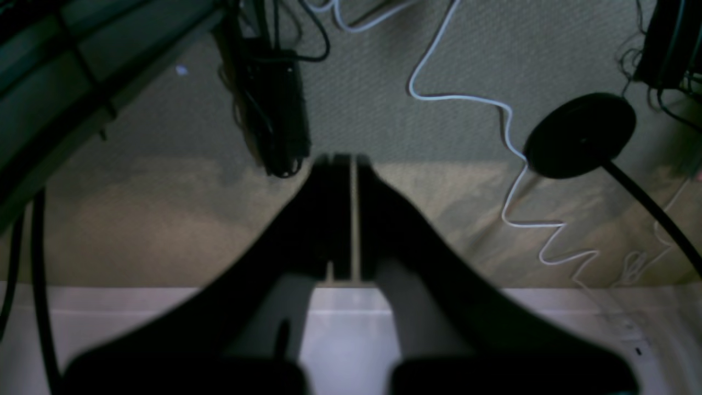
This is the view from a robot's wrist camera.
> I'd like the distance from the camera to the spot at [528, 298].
1108 mm
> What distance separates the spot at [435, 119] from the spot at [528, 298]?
859 mm
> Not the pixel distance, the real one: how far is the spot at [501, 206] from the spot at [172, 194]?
861 mm
